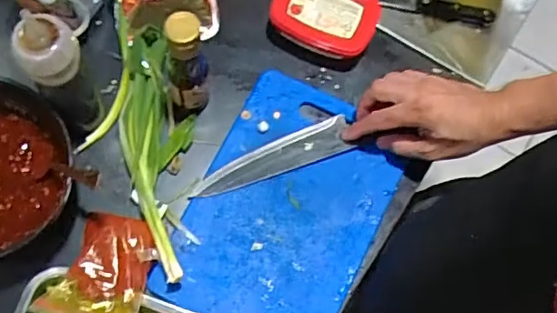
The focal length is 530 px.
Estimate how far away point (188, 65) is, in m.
0.545
